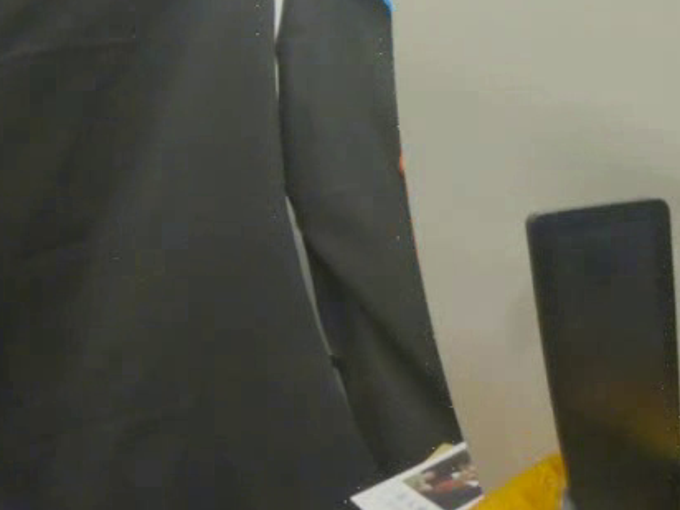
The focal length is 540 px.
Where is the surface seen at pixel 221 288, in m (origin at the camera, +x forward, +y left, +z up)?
(1.072, 0.245, -0.070)

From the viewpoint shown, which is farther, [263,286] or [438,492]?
[263,286]

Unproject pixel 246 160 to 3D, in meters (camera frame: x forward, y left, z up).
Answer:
(1.093, 0.205, 0.207)

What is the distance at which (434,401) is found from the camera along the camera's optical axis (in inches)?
40.04

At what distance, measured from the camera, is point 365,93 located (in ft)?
3.351

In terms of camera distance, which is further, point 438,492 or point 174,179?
point 174,179

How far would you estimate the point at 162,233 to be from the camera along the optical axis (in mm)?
1039

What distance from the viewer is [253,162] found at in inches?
43.15

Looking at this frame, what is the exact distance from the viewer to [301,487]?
43.16 inches

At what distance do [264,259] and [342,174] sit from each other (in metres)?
0.246

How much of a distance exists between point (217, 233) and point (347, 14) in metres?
0.551

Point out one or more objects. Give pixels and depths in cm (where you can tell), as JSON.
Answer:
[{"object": "flat dark handle", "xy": [603, 370]}, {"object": "booklet", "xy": [421, 497], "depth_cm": 68.0}]

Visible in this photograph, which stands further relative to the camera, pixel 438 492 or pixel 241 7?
pixel 241 7

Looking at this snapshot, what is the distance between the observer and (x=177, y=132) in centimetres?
104.8

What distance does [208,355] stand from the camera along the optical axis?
1057 millimetres

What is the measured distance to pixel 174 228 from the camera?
1.045 meters

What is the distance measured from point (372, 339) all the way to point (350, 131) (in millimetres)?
462

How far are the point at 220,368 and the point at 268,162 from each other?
46.5 cm
